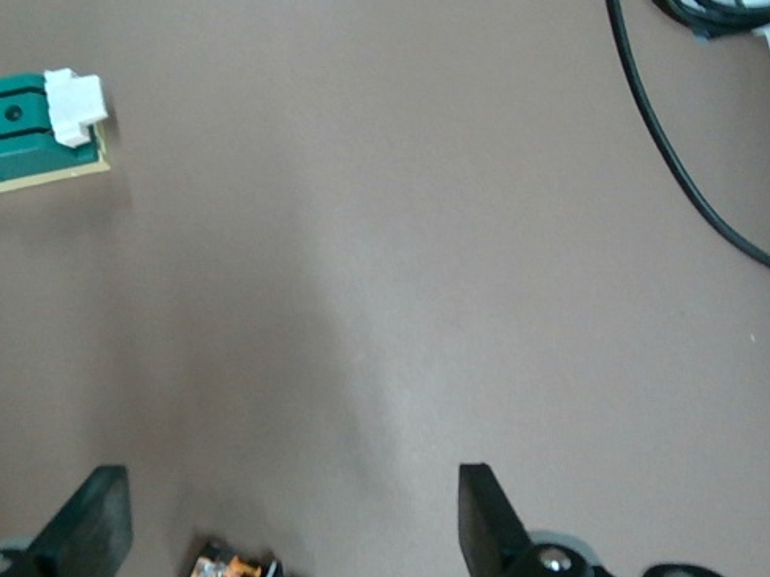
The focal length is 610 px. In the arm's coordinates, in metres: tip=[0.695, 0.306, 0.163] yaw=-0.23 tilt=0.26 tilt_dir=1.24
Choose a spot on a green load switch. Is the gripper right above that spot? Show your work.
Green load switch: at (27, 133)
Where the gripper would land: (301, 424)
Gap right in the picture: about -0.138 m
Gap up in the picture: about 0.151 m
Picture right, in the arm's axes = (cos(yaw), sin(yaw)) = (cos(-0.23), sin(-0.23)) = (0.974, -0.228)
Picture up, in the arm's axes = (-sin(yaw), cos(yaw)) = (0.228, 0.974)
Move = gap right * picture right + gap up * picture up = -0.138 * (0.974, -0.228) + 0.151 * (0.228, 0.974) = (-0.100, 0.179) m
Goal = tip + move = (0.695, 0.306) + (-0.100, 0.179) = (0.595, 0.485) m
Length of the move = sqrt((-0.100)^2 + 0.179^2) = 0.205 m
Lined up (within 0.02 m)? 0.205 >= 0.02, so no
